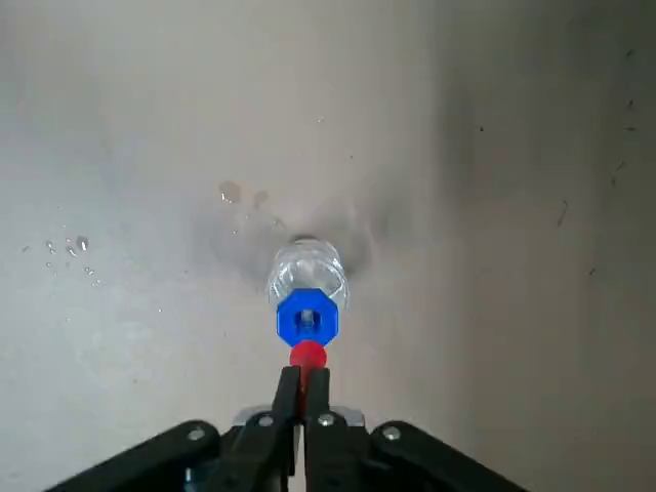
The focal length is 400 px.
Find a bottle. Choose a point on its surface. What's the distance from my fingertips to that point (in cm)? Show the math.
Where the fingertips would meet: at (307, 386), depth: about 15.6 cm
Bottle: at (305, 263), depth: about 26.4 cm
Ahead = object depth - fingertip depth = 26.4 - 15.6 = 10.8 cm
Right of the fingertips: about -0.7 cm
Down from the fingertips: about -4.4 cm
Total distance = sqrt(ahead^2 + right^2 + down^2) = sqrt(10.8^2 + (-0.7)^2 + (-4.4)^2) = 11.7 cm
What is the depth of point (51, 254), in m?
0.31
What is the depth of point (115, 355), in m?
0.33
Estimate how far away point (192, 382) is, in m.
0.34
